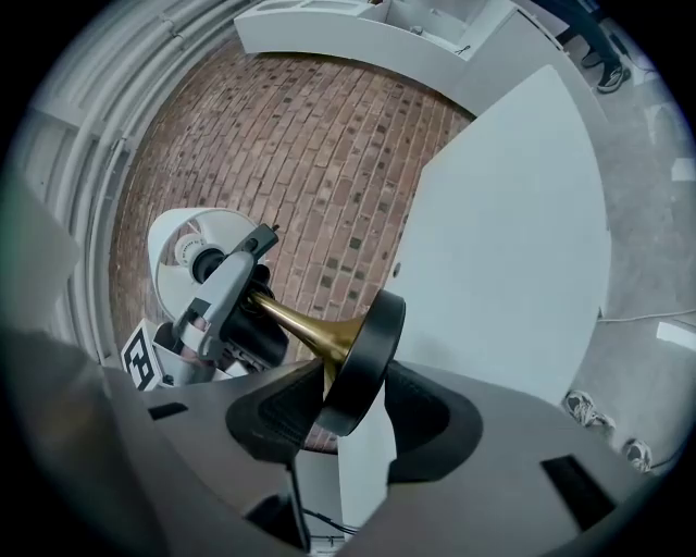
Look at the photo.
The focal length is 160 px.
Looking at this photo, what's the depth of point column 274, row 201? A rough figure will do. ~588 mm
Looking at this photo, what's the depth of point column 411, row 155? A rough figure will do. ~613 mm
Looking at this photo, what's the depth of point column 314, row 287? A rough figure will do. ~645 mm
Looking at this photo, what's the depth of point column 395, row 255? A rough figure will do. ~660 mm
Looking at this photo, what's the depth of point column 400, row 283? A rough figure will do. ~533 mm
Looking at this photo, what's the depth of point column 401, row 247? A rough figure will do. ~619 mm
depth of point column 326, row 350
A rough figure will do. ~114 mm
